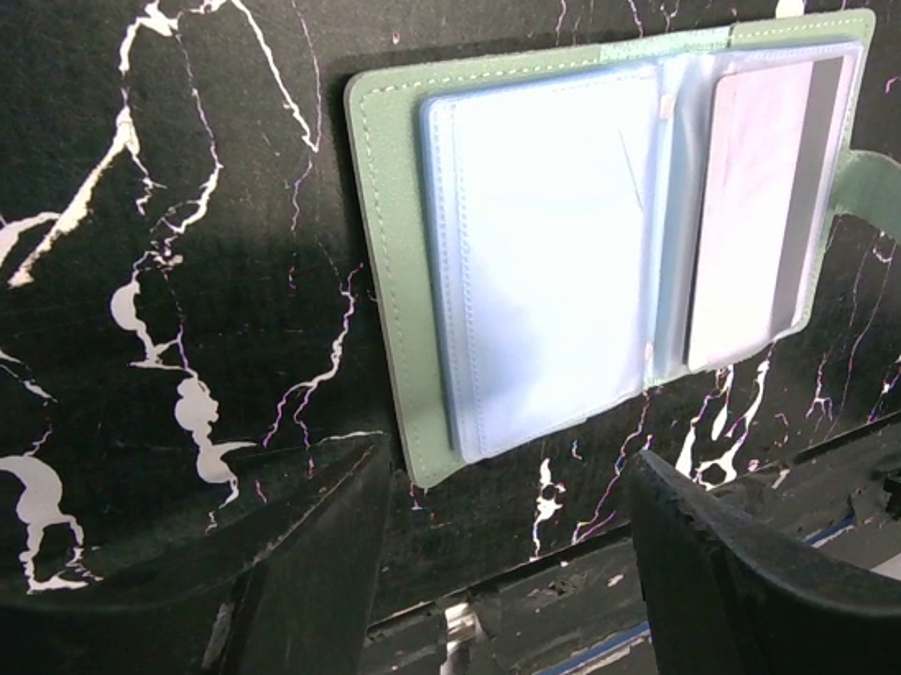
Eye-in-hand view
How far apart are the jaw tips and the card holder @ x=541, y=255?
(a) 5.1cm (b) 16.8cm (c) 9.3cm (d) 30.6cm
a

